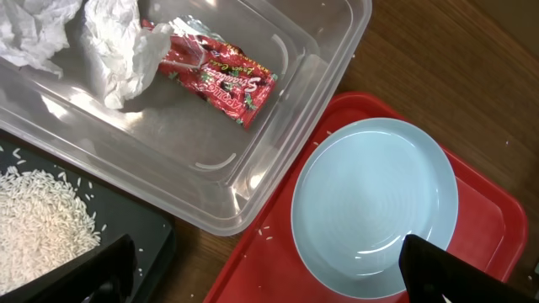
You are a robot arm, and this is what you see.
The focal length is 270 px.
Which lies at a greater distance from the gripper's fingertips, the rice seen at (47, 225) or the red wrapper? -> The rice
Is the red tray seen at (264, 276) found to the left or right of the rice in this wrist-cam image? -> Right
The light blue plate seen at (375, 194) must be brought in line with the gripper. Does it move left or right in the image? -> Left
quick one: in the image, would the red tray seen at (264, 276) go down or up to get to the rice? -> Up
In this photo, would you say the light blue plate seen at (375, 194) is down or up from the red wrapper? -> Down
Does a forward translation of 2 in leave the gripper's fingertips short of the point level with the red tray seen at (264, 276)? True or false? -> True
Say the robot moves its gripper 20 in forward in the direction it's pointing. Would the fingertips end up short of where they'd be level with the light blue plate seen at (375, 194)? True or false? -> False
